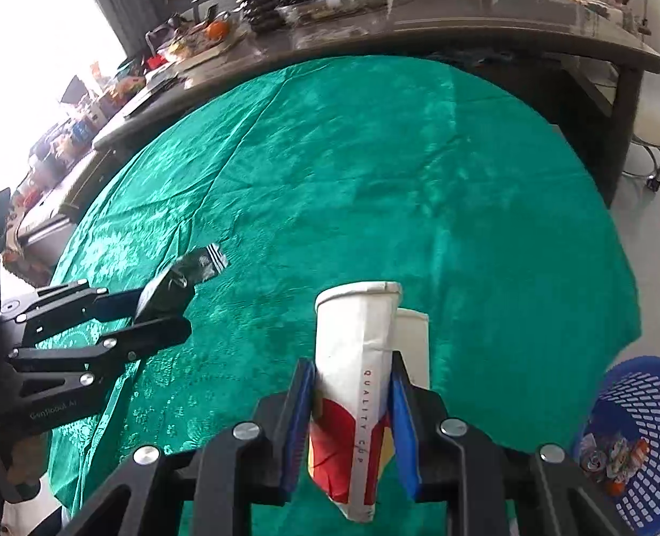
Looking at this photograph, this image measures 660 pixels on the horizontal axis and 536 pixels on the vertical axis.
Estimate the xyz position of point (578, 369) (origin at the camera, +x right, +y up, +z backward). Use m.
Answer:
(0.137, -0.054, -0.136)

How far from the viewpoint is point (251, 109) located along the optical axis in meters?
0.430

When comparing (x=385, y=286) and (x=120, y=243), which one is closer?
(x=385, y=286)

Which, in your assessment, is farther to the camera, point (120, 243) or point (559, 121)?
point (559, 121)

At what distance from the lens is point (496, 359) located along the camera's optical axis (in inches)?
6.15

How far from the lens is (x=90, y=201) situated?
2.588ft

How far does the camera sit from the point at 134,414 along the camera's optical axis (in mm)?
197

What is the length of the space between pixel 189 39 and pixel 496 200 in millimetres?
839

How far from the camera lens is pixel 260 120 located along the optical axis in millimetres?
396

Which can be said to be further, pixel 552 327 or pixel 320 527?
pixel 552 327

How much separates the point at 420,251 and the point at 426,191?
58 mm

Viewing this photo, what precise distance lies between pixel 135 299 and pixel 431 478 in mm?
215

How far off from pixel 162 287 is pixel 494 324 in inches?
7.78

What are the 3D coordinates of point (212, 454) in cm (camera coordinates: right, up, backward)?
(-2.8, -4.2, -6.4)

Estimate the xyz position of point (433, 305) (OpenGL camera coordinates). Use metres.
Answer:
(0.061, -0.022, -0.186)

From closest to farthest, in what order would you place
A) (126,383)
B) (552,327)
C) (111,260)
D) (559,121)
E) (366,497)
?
1. (366,497)
2. (552,327)
3. (126,383)
4. (111,260)
5. (559,121)

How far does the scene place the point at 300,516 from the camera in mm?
136

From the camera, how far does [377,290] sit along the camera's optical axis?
108 mm

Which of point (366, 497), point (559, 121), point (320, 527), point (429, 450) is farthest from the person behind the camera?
point (559, 121)

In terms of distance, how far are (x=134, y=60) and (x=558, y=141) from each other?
6.360 feet

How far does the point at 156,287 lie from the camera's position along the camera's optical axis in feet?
0.603

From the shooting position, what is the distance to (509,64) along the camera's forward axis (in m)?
0.655

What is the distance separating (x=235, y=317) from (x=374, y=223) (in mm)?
119
